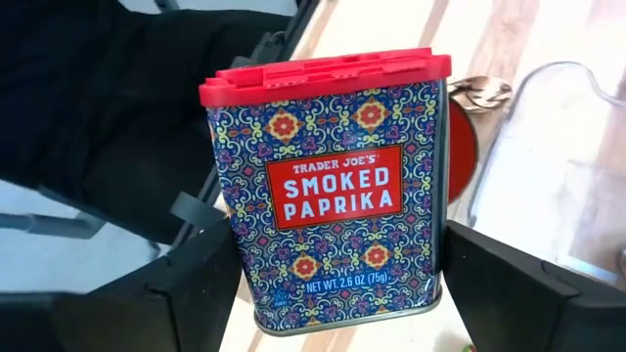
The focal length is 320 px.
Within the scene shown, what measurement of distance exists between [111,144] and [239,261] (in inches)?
24.34

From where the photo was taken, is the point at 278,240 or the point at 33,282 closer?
the point at 278,240

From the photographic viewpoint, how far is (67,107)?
558 mm

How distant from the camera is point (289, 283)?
0.097 metres

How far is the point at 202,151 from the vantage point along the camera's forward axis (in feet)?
2.071

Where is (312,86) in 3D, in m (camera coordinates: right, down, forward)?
(0.000, -0.022, 0.076)

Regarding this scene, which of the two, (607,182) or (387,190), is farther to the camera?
(607,182)

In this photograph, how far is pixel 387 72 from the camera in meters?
0.076

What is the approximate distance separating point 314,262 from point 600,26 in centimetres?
41.0

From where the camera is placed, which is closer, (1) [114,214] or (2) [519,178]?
(2) [519,178]

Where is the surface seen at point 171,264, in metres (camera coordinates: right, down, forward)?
(-0.031, 0.019, 0.070)

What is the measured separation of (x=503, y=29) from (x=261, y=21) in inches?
18.49

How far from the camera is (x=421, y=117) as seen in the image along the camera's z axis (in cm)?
8.1

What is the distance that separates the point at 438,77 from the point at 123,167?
64.5 centimetres

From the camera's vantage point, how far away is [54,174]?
1.924ft

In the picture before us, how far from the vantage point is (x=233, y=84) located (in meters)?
0.078

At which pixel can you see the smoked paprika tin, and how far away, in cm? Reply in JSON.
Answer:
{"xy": [332, 186], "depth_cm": 8.7}

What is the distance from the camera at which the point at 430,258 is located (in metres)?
0.097
